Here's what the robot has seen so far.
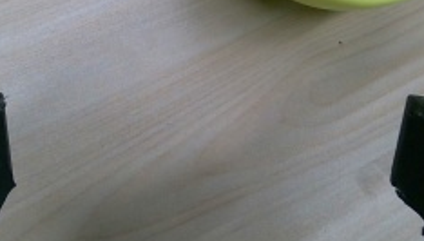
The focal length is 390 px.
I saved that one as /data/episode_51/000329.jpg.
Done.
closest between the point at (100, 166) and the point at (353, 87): the point at (100, 166)
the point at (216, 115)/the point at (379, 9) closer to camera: the point at (216, 115)
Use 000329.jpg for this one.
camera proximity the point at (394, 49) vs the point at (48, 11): the point at (48, 11)
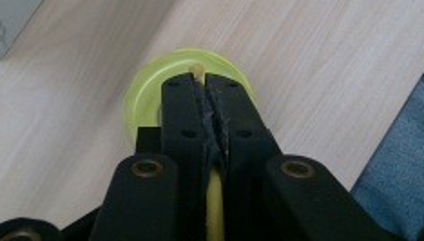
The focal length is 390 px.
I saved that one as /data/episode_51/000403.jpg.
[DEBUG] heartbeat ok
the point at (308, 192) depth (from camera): 72 mm
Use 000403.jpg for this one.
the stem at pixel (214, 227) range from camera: 84 mm
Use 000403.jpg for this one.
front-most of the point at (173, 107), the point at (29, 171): the point at (173, 107)
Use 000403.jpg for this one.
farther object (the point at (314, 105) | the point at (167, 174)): the point at (314, 105)
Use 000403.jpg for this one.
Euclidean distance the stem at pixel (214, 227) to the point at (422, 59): 280 mm
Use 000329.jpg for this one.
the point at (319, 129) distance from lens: 151 mm
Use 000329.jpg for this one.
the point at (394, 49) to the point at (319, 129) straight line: 49 mm
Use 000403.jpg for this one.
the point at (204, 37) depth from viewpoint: 299 mm
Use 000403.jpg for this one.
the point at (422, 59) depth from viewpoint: 308 mm
